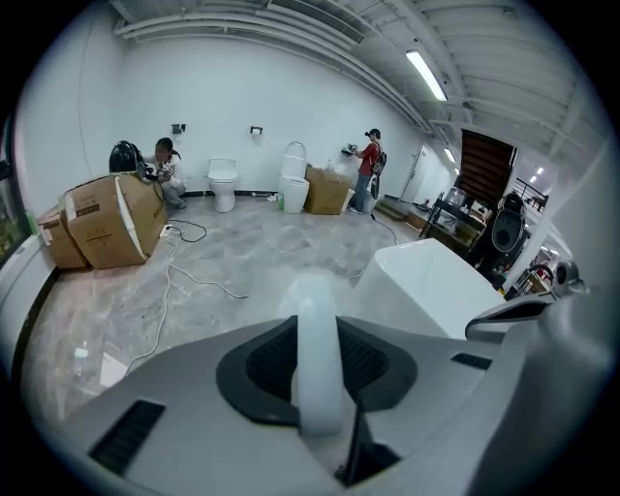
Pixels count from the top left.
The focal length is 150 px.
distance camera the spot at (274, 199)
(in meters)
Roughly 2.28 meters.
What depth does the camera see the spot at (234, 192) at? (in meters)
2.13 meters from the camera.
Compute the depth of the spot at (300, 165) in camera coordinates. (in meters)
2.04 meters.
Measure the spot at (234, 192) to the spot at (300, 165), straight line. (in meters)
It's about 1.14 meters.
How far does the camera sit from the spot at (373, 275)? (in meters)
Roughly 0.41 meters from the viewpoint.
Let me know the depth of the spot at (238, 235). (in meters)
Depth: 1.30 meters.
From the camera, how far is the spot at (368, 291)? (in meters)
Estimated at 0.43 meters.
